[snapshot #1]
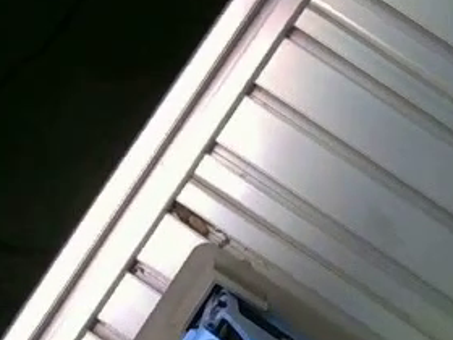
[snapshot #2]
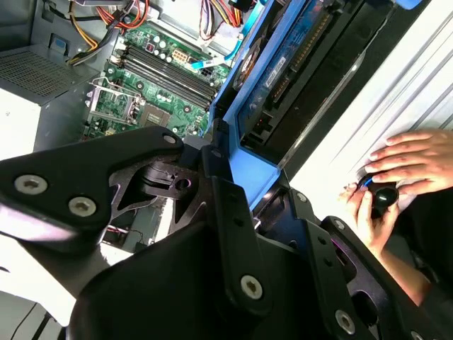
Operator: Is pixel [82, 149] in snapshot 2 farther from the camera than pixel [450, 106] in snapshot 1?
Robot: no
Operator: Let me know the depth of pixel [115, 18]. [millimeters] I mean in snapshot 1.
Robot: 1208 millimeters
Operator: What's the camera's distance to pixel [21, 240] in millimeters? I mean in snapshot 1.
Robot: 1174 millimeters
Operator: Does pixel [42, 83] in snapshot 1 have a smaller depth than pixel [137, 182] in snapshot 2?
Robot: no
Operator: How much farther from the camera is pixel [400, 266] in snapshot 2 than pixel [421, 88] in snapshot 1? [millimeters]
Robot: 177 millimeters
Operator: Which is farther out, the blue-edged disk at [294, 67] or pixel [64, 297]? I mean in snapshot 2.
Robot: the blue-edged disk at [294, 67]
